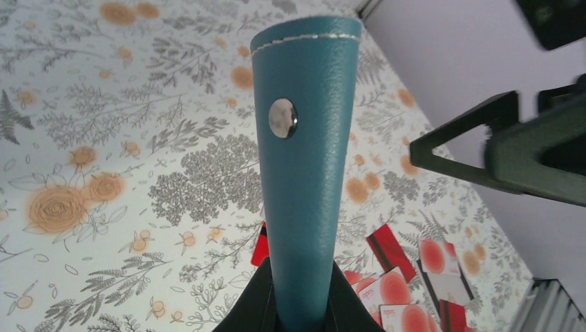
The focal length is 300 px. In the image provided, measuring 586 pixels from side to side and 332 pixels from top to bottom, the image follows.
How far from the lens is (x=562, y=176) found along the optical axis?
0.337 ft

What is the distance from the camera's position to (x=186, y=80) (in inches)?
15.56

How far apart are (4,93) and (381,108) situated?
53.4 cm

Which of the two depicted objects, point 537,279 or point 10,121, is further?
point 537,279

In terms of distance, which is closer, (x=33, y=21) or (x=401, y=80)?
(x=33, y=21)

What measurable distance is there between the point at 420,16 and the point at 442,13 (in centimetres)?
4.8

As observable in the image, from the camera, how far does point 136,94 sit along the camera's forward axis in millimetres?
354

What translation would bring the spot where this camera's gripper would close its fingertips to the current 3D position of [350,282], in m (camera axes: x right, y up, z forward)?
(0.070, -0.116, 0.287)

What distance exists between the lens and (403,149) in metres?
0.553

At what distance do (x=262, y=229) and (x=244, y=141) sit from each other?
4.71 inches

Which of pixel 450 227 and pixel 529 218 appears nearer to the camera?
pixel 450 227

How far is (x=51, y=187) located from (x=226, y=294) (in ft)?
0.641

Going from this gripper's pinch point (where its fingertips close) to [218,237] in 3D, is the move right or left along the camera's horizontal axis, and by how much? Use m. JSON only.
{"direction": "left", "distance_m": 0.086}

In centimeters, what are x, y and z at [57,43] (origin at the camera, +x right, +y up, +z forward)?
(-26.9, 13.8, 33.5)

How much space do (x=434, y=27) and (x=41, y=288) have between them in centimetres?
75.5

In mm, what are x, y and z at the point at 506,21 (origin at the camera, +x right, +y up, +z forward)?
(389, 263, 543)

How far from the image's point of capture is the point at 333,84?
4.9cm

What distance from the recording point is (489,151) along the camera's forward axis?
10.8cm

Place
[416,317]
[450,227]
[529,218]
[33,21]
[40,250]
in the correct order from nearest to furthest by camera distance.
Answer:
[40,250]
[33,21]
[416,317]
[450,227]
[529,218]

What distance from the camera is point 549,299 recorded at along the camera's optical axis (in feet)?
1.860

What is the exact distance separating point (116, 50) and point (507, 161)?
418mm

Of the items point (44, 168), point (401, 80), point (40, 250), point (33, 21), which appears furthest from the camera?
point (401, 80)

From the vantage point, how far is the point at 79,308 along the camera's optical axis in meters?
0.250

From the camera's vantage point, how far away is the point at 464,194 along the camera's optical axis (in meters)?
0.587

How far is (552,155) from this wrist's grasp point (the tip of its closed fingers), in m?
0.099

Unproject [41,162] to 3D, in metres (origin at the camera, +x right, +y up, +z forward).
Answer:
(-0.240, 0.003, 0.281)

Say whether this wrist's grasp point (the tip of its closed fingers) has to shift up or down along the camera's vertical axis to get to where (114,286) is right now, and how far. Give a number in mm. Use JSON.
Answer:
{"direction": "down", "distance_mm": 75}
